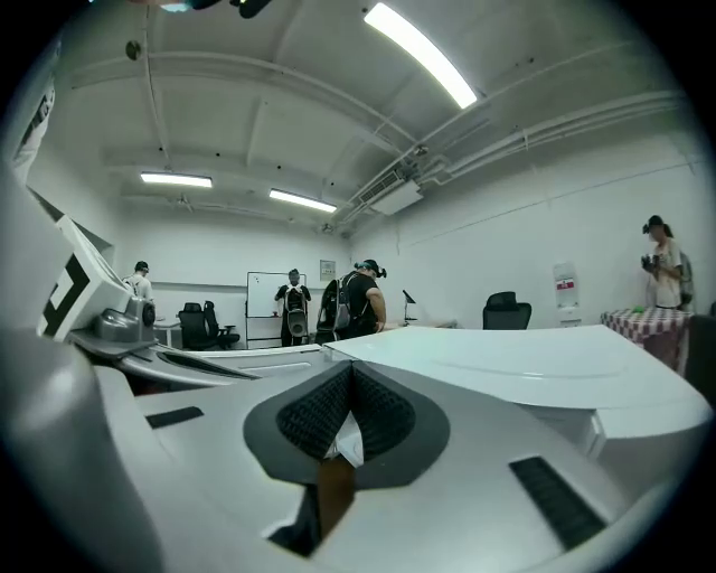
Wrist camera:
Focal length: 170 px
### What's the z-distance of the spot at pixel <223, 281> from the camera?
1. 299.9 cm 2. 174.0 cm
1.

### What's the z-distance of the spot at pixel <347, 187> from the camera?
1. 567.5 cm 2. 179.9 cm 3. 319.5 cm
3.

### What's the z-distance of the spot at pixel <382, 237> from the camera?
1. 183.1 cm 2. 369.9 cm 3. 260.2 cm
2.

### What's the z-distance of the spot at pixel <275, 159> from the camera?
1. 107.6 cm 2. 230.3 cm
2.

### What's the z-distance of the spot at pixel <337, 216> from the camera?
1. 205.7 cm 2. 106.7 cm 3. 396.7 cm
3.

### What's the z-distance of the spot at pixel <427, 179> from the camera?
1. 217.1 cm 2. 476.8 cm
1.

